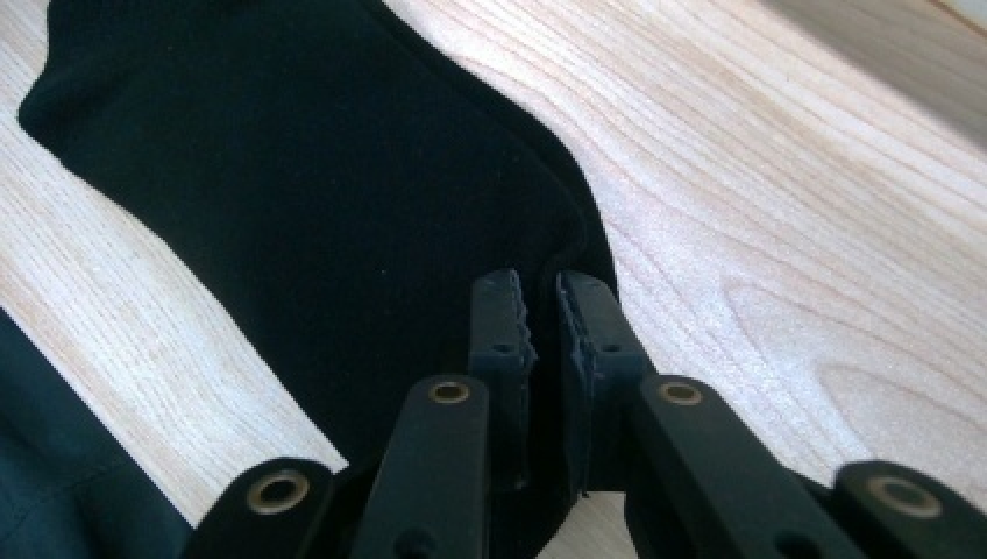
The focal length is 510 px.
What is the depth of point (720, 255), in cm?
12.3
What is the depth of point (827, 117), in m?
0.125
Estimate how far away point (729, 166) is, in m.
0.126
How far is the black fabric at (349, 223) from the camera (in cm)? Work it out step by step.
Real size ≈ 8.5 cm
Opposite edges: (243, 327), (486, 89)
Apparent size = √((486 − 243)² + (327 − 89)²) = 340 px
Distance from the camera = focal length × real size / apparent size = 510 × 8.5 / 340 = 12.8 cm
